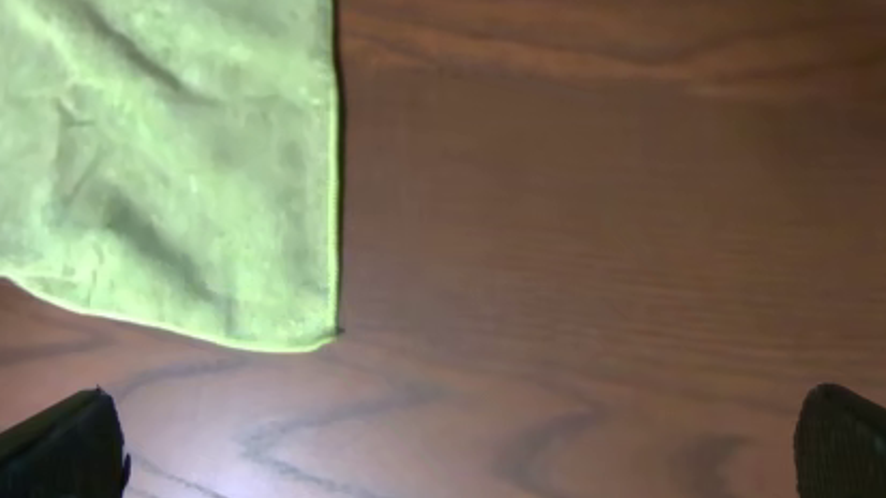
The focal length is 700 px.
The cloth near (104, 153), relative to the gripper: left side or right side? left
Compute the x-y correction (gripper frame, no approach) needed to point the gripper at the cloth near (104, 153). 210 mm left and 85 mm down
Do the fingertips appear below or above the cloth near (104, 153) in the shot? below
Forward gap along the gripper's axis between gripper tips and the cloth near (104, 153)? about 315 mm
